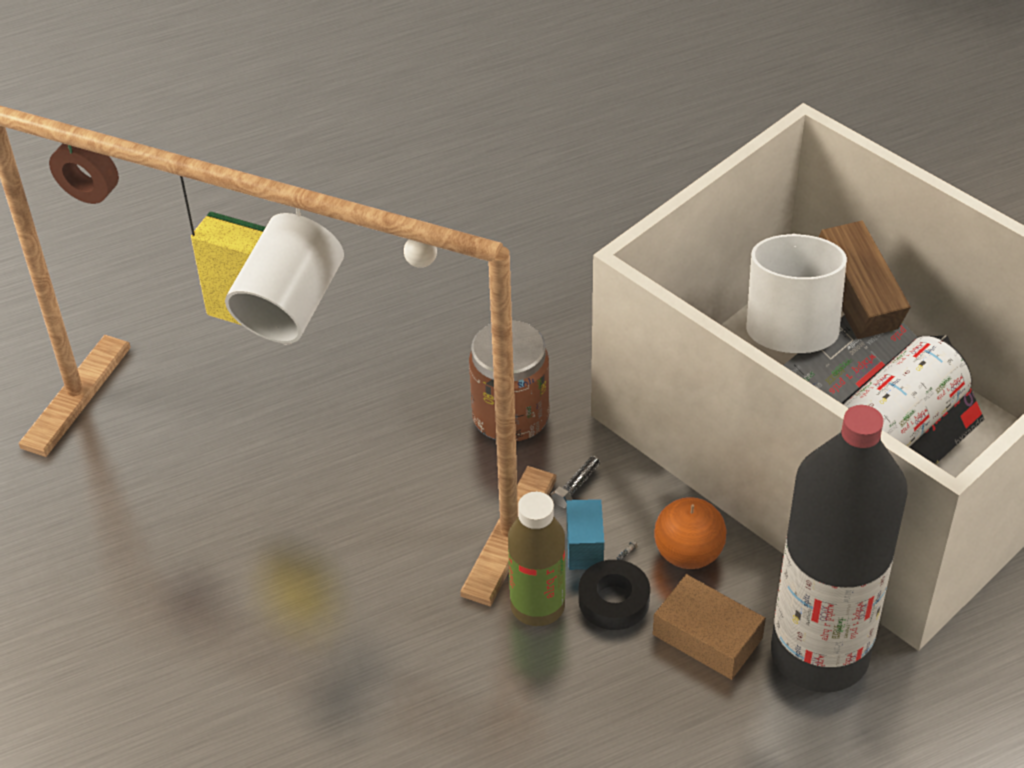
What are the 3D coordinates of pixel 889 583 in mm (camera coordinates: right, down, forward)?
(329, 174, 1554)

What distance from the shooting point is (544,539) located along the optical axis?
1.52 meters

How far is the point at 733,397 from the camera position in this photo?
1.57 metres

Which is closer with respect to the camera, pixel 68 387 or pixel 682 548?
pixel 682 548

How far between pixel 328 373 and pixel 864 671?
620mm

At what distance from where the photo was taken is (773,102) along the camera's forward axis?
2099mm

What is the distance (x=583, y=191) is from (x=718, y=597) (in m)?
0.59

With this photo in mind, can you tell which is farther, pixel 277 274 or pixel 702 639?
pixel 702 639

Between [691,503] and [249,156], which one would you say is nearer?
[691,503]

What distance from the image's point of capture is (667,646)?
158.8 cm

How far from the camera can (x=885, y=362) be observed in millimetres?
1682

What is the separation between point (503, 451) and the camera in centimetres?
156.8

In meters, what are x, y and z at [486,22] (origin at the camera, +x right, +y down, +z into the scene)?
(-0.032, -0.450, 2.217)

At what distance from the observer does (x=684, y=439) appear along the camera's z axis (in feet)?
5.48

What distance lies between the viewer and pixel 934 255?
5.626ft

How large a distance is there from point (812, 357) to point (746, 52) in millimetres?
626

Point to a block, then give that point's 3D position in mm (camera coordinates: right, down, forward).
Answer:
(584,533), at (66, 136, 1625)

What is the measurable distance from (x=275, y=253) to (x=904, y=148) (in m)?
0.89
